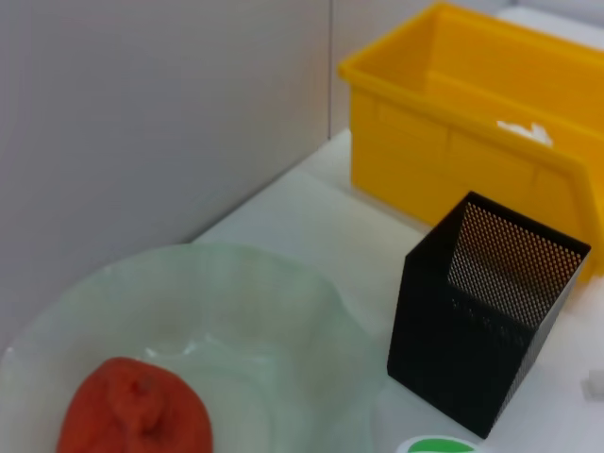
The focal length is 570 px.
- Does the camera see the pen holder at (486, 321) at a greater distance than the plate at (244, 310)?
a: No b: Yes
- a
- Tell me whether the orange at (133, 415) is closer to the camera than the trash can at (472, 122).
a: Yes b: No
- a
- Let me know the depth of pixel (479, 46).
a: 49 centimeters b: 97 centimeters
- a
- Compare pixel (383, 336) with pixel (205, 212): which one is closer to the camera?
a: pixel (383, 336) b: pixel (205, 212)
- a
